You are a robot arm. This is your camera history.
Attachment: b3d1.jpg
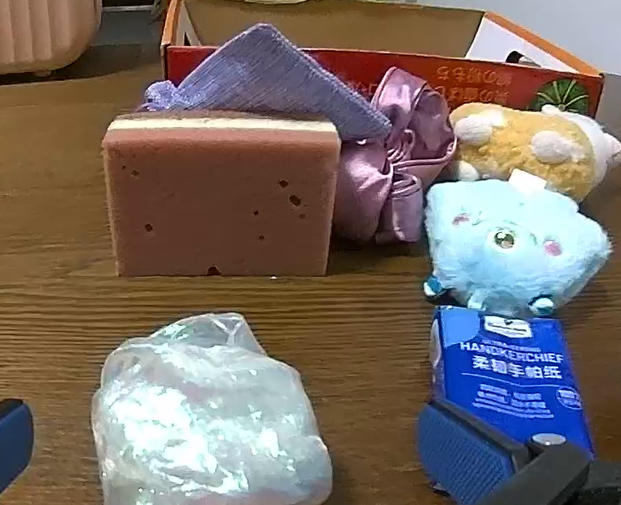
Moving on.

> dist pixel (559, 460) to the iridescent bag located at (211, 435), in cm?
About 8.3 cm
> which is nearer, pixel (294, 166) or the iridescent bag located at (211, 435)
The iridescent bag located at (211, 435)
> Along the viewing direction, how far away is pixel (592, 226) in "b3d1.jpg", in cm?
About 27.4 cm
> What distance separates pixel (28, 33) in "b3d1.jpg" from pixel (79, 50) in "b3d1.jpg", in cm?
About 5.2 cm
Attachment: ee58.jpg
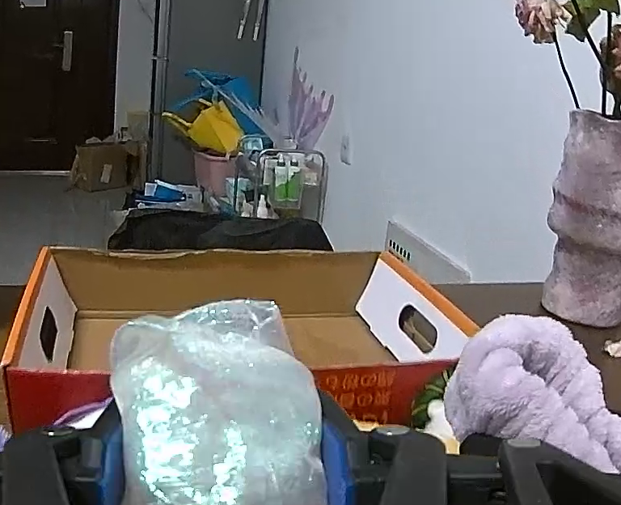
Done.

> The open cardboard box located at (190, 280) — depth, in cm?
About 56.1 cm
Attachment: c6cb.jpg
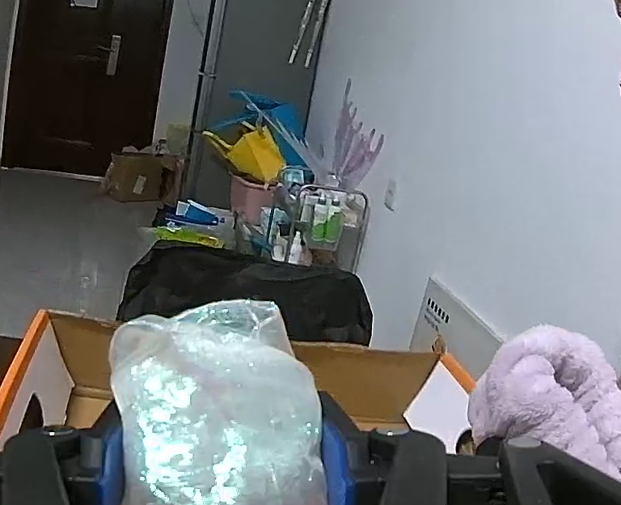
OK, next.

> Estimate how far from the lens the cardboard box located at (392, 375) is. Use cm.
About 49.6 cm
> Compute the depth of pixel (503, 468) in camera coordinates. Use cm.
About 9.7 cm
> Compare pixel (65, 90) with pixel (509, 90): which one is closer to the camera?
Pixel (509, 90)
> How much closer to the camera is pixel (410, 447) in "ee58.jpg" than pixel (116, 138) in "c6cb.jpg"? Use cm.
439.4 cm
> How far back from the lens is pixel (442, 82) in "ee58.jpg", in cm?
About 142.2 cm
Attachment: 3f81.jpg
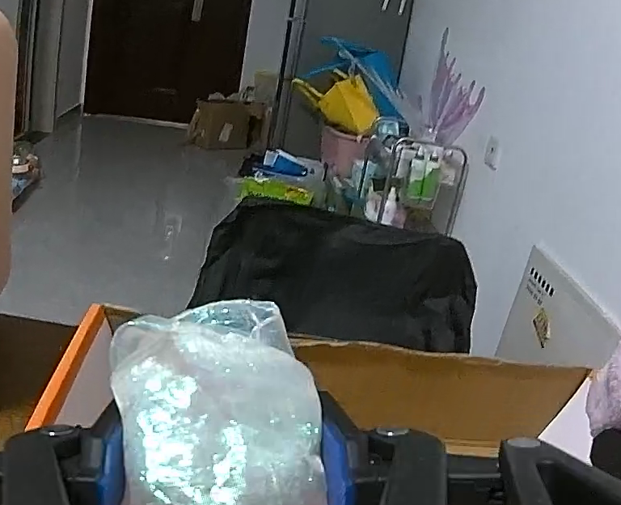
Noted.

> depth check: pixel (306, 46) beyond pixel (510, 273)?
Yes
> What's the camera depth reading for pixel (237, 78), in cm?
About 447.2 cm
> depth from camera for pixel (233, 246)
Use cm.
About 110.5 cm
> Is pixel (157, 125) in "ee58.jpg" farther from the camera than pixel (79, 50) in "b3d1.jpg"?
Yes
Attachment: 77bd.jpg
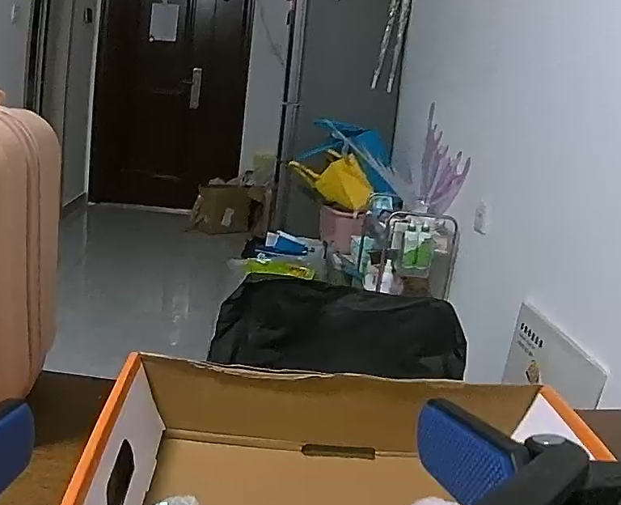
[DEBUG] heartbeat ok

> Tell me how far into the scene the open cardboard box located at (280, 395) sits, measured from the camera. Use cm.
About 44.6 cm
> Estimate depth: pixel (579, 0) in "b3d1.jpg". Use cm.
About 114.1 cm
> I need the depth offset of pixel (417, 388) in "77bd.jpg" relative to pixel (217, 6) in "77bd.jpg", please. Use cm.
About -388.4 cm
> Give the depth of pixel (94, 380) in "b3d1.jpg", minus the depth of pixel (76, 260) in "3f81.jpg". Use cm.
-196.5 cm
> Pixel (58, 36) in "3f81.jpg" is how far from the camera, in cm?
About 336.6 cm
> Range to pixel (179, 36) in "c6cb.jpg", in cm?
About 434.9 cm
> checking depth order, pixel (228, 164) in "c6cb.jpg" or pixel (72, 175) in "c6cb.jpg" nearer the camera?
Pixel (228, 164) in "c6cb.jpg"
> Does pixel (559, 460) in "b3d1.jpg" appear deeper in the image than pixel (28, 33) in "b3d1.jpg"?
No
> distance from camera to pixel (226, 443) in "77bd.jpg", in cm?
About 44.8 cm
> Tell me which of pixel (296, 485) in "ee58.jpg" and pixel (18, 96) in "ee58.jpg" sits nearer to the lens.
Pixel (296, 485) in "ee58.jpg"
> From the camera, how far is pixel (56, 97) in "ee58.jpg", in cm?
About 432.3 cm
